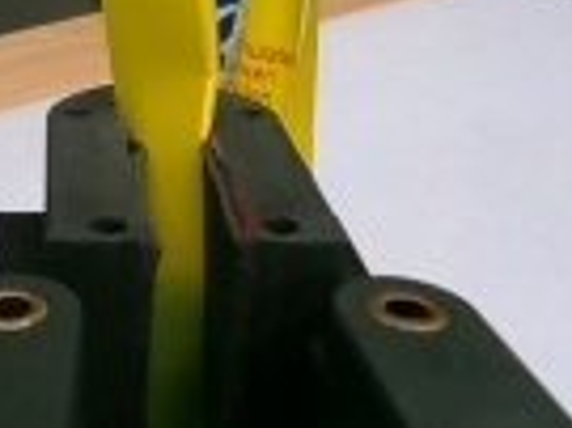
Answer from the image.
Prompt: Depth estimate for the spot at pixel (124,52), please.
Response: 9.4 centimeters

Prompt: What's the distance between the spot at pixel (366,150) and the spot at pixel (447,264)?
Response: 8.3 centimeters

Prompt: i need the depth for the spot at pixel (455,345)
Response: 7.4 centimeters

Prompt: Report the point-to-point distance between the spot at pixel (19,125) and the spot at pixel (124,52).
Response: 38.6 centimeters

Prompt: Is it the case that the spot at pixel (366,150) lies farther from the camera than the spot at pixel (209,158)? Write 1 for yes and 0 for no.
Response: 1

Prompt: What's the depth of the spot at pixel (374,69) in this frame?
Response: 56.8 centimeters

